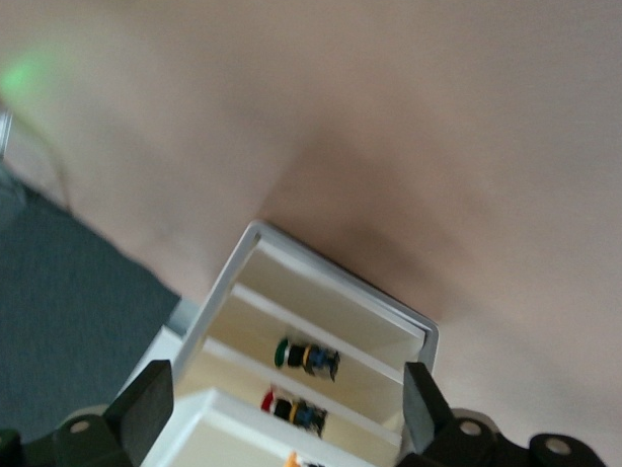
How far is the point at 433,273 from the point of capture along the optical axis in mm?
427

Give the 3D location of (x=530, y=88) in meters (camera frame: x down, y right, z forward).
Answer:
(-0.089, 0.135, 0.239)

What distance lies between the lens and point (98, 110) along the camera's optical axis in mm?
435

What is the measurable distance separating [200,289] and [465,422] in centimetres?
71.1

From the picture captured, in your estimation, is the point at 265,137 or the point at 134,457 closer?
the point at 134,457

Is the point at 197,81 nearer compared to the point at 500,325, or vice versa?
the point at 197,81

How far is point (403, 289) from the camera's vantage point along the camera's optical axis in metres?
0.48

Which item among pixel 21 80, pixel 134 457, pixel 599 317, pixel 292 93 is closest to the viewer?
pixel 134 457

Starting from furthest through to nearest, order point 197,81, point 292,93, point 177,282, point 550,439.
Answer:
point 177,282, point 197,81, point 292,93, point 550,439

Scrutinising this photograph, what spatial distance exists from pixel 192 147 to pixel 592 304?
427mm

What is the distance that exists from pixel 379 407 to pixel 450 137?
1.140ft

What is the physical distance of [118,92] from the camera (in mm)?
397

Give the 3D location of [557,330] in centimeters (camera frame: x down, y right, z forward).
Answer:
(10.5, 26.7, 42.0)

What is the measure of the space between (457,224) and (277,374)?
0.773 ft

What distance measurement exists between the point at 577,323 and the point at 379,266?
21.0 cm

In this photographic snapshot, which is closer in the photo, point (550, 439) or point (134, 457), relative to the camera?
point (550, 439)

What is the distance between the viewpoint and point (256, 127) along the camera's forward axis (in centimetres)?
35.8

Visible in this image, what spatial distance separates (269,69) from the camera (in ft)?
0.99

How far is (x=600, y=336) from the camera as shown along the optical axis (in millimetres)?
400

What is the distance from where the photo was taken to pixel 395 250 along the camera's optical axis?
42.2cm

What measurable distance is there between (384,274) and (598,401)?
0.34m

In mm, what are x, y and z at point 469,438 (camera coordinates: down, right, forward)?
(53, 41, 101)

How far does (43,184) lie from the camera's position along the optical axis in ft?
2.19
